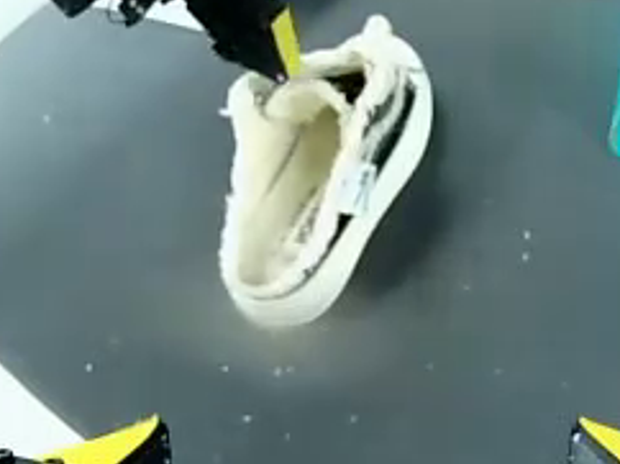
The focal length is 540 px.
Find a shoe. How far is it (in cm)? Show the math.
Location: (334, 139)
Endpoints: (235, 166), (412, 176)
Size in pixels = sqrt((412 - 235)^2 + (176 - 166)^2) = 177 px
Actual size: about 11.7 cm
Depth = focal length * actual size / size in pixels = 540 * 11.7 / 177 = 35.7 cm
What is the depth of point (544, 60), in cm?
49.1
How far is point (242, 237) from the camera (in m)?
0.33
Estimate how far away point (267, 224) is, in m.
0.34
